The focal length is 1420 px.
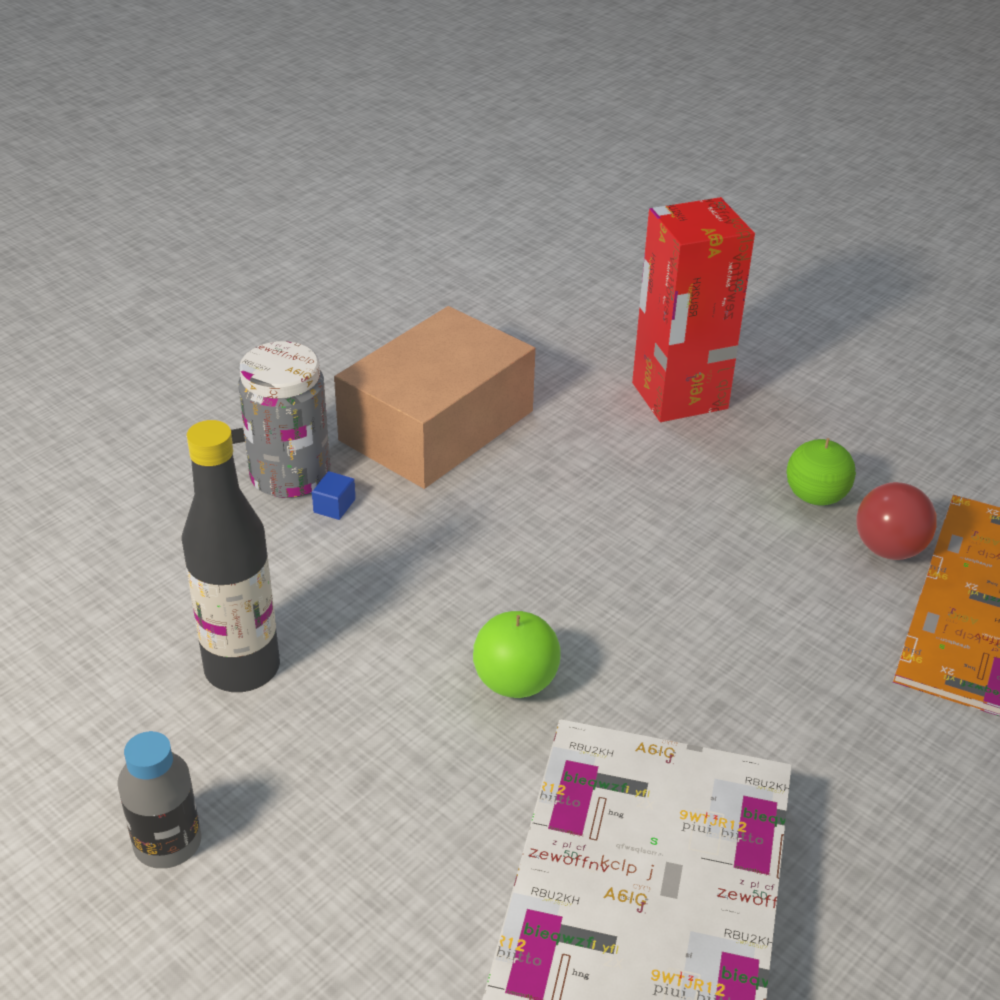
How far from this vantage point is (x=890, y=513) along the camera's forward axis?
1.195m

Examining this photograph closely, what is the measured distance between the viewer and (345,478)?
1266 mm

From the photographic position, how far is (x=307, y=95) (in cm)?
192.3

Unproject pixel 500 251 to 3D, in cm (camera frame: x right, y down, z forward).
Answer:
(0.1, -28.3, 162.1)

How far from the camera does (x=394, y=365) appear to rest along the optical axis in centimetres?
131.4

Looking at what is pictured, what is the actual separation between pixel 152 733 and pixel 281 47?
136.2 cm

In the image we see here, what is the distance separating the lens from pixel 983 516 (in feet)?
4.163

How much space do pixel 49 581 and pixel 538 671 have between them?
0.430 m

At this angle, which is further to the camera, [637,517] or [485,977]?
[637,517]

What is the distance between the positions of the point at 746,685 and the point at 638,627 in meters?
0.102

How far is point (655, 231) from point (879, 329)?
344 mm

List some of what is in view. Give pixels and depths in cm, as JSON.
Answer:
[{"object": "block", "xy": [333, 495], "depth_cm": 124.8}, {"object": "ball", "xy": [896, 520], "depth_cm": 119.3}]

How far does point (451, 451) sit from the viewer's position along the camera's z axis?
1305 mm

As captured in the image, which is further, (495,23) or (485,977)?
(495,23)

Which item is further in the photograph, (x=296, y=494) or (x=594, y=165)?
(x=594, y=165)

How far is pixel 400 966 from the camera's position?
0.928 meters

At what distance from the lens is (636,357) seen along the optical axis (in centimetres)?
140.4

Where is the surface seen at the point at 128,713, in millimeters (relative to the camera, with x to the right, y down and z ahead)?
(-284, 163, 1088)
